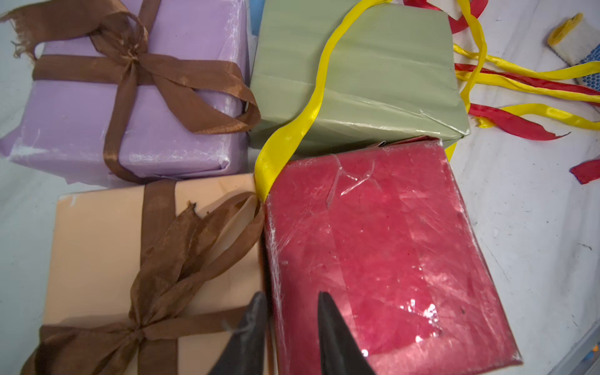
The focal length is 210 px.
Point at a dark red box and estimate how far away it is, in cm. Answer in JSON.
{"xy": [372, 237], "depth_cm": 12.8}
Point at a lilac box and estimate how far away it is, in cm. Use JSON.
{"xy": [55, 143], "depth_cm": 12.7}
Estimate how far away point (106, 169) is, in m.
0.138
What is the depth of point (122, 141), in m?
0.131
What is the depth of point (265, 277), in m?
0.132
